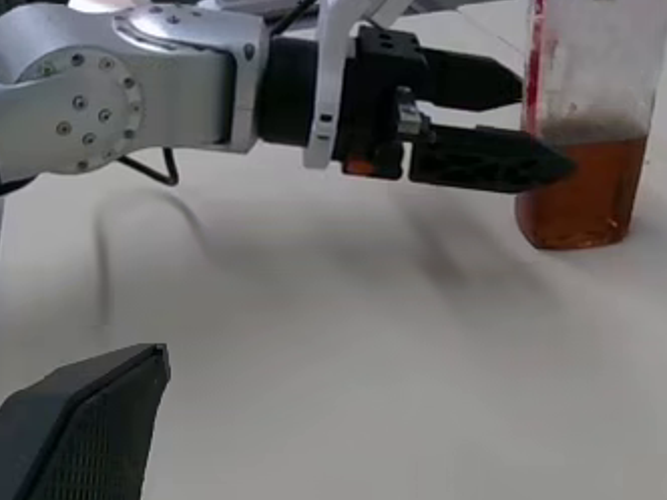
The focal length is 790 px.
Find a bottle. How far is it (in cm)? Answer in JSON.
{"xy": [599, 3], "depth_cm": 33.5}
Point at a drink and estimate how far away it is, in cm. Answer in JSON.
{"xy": [581, 211], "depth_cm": 40.3}
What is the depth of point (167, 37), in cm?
33.5
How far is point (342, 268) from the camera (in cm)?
42.4
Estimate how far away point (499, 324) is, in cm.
38.0
